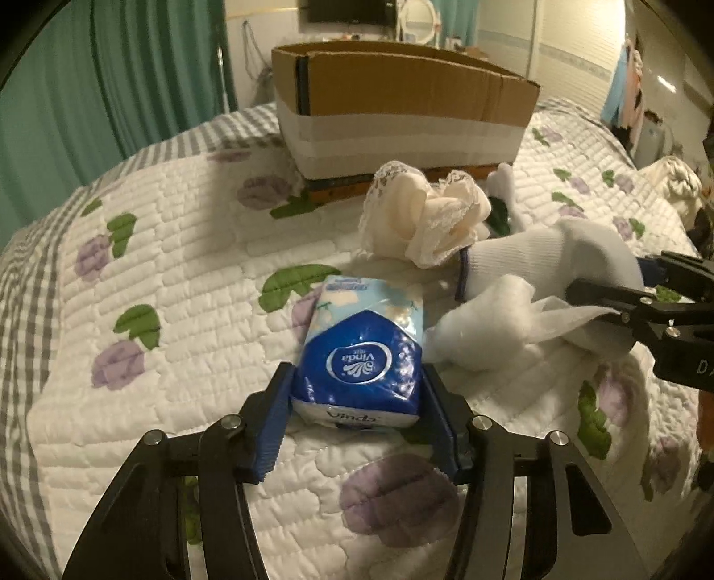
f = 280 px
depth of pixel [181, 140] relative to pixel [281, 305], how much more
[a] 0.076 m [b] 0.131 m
b
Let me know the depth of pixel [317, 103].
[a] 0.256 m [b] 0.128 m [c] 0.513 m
b
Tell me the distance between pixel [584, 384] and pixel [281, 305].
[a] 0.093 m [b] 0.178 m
b
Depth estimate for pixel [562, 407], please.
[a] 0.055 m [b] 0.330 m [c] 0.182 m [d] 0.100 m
d
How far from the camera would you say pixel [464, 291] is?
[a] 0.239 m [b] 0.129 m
b
